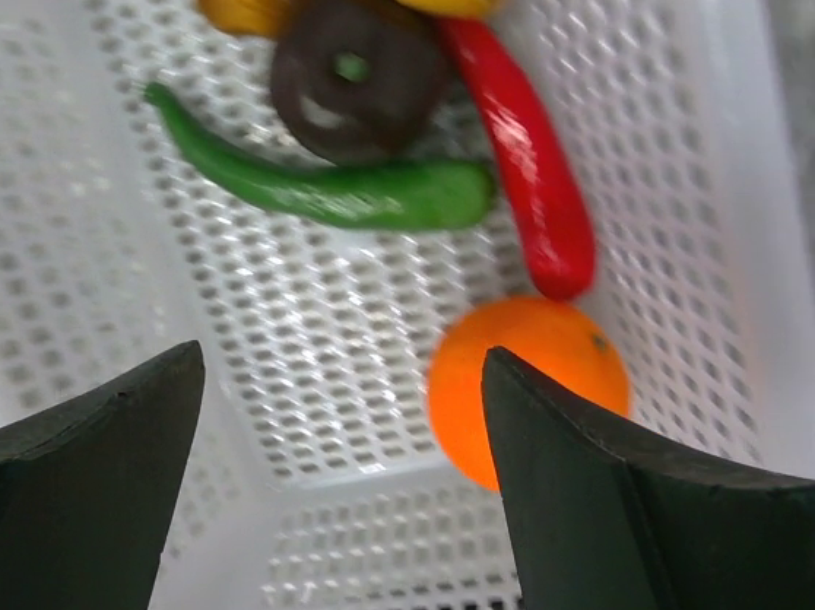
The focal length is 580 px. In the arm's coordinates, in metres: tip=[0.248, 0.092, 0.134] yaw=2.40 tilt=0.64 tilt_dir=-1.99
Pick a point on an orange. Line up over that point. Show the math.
Orange: at (549, 334)
Spot straight below the gripper: (411, 261)
Offset right in the image: about 0.058 m
Offset up in the image: about -0.012 m
Image right, in the arm's axes = (cos(yaw), sin(yaw)) = (cos(2.40), sin(2.40)) = (-0.737, 0.675)
Image up, in the arm's axes = (-sin(yaw), cos(yaw)) = (-0.675, -0.737)
Move = offset right * image right + offset up * image up = 0.058 * (-0.737, 0.675) + (-0.012) * (-0.675, -0.737) = (-0.035, 0.048) m
Target = tip + move = (0.248, 0.092) + (-0.035, 0.048) = (0.213, 0.140) m
Length of the move = sqrt((-0.035)^2 + 0.048^2) = 0.059 m
Lined up to begin with (within 0.02 m)? 0.059 >= 0.02, so no
